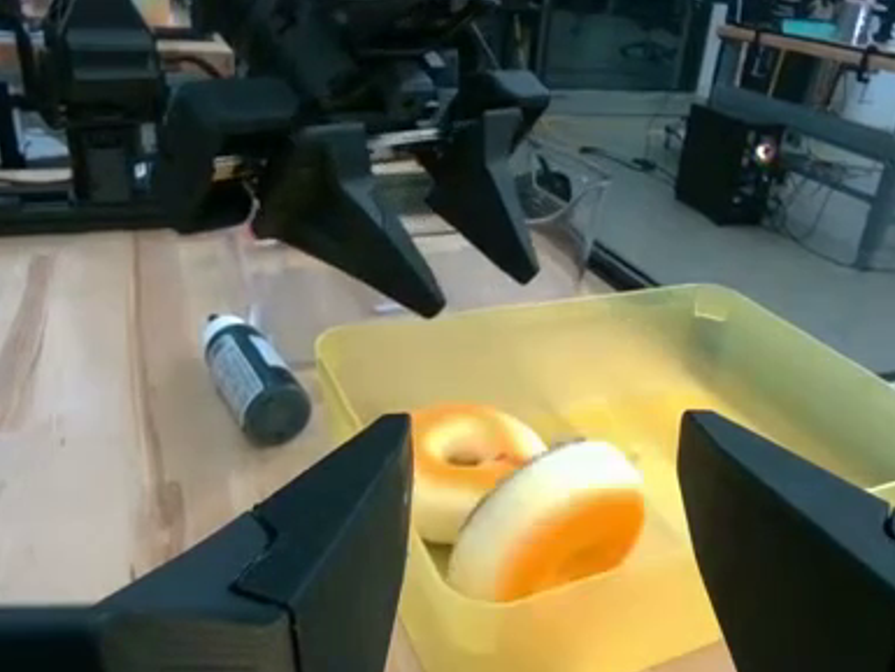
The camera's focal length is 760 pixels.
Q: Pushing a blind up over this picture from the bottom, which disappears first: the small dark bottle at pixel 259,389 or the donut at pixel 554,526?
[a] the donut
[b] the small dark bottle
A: [a] the donut
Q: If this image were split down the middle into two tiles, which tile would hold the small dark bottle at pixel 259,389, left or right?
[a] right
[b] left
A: [b] left
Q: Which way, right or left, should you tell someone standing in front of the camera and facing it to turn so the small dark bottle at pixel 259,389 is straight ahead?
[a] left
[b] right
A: [b] right
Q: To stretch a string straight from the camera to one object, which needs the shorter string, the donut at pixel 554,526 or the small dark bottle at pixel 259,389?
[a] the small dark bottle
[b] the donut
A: [b] the donut
